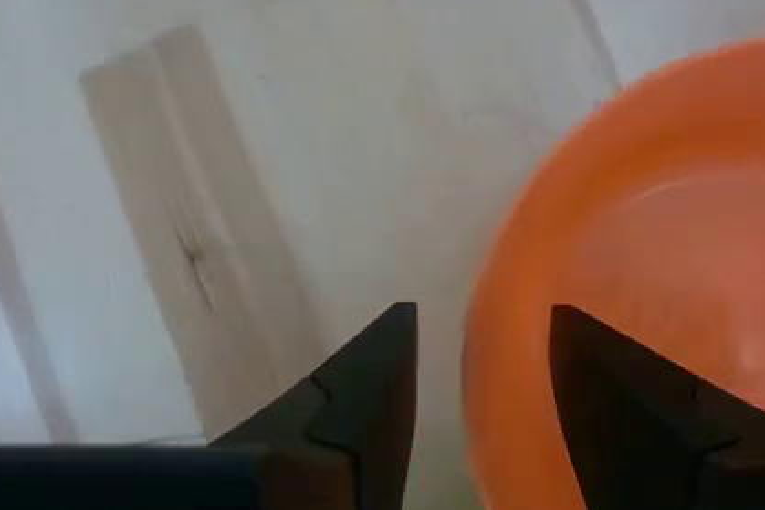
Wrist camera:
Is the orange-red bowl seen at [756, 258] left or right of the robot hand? Right, judging by the image.
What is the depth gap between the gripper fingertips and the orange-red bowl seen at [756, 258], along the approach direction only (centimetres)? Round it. 3 centimetres ahead.
